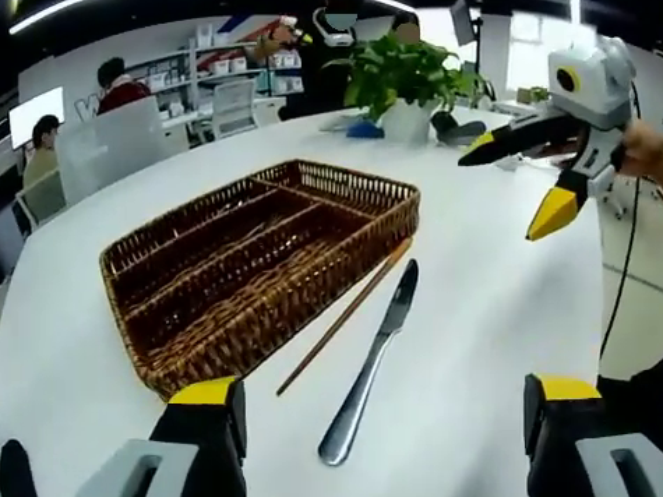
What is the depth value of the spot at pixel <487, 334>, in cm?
Maybe 21.5 cm.
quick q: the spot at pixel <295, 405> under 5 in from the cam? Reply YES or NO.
NO
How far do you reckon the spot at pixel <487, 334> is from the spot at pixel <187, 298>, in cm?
My estimate is 26.5 cm.
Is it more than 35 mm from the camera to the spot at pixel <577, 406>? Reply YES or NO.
YES
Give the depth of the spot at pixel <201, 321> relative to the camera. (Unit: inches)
That's 9.9 in.
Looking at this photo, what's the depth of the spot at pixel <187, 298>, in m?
Roughly 0.243 m from the viewpoint.
